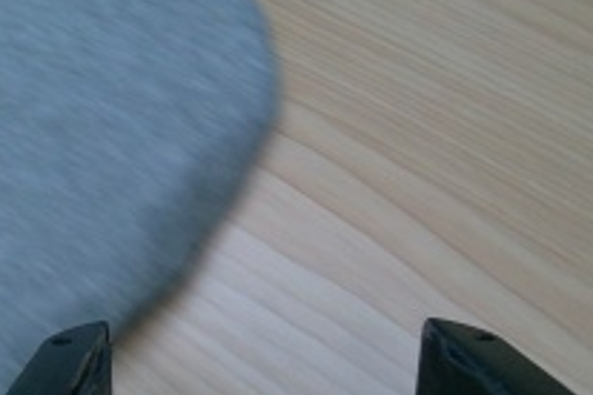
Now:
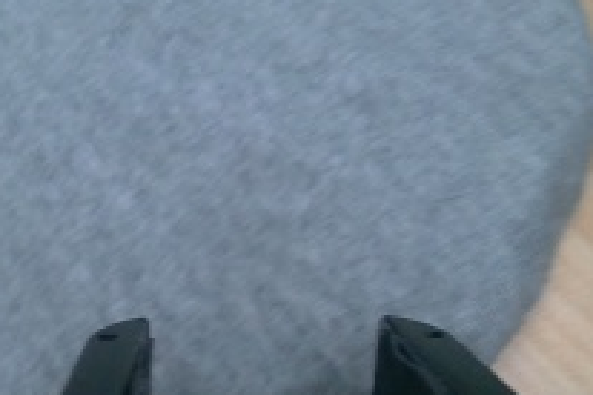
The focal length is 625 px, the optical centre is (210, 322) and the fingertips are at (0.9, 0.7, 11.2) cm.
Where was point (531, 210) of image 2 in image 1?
[170, 199]
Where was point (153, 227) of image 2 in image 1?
out of view
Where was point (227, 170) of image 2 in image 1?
out of view
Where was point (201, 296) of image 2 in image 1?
out of view
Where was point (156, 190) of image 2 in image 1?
out of view
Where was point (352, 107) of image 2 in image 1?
[50, 133]
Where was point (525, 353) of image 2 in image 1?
[180, 331]
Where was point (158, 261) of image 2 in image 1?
out of view
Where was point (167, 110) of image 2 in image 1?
out of view
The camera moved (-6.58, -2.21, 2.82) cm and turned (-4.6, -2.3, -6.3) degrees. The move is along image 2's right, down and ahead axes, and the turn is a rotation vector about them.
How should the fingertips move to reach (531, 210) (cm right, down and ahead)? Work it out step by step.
Match in image 1: (170, 199)
Lens distortion: small
With the camera's turn undone = (170, 199) rotated by (4.6, 2.3, 6.3) degrees = (211, 144)
Parallax in x = 211 - 531 = -320 px
Pixels from centre = 211 - 210 = 1 px
Depth = (focal length * move right - pixels from centre * move ahead) / parallax = (625 * (-6.58) - 1 * 2.82) / (-320) = (-4112.5 - 2.82) / (-320) = -4115.32 / (-320) = 12.9 cm
Right of the camera = (x - centre x) * depth / focal length = (531 - 210) * 12.9 / 625 = 6.6 cm
Down from the camera = (y - centre y) * depth / focal length = (210 - 322) * 12.9 / 625 = -2.3 cm
From the fingertips = (right, down, depth) - fingertips = (6.6, -2.3, 12.9) - (0.9, 0.7, 11.2) = (5.7, -3.0, 1.7) cm
Between the fingers? no
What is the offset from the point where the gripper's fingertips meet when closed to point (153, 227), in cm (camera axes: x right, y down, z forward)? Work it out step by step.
Match in image 1: out of view, so can't triangulate
Estimated depth ~ 13.2 cm
Right of the camera = (x - centre x) * depth / focal length = (153 - 210) * 13.2 / 625 = -1.2 cm
Down from the camera = (y - centre y) * depth / focal length = (227 - 322) * 13.2 / 625 = -2.0 cm
From the fingertips = (right, down, depth) - fingertips = (-1.2, -2.0, 13.2) - (0.9, 0.7, 11.2) = (-2.1, -2.7, 2.0) cm
Between the fingers? no
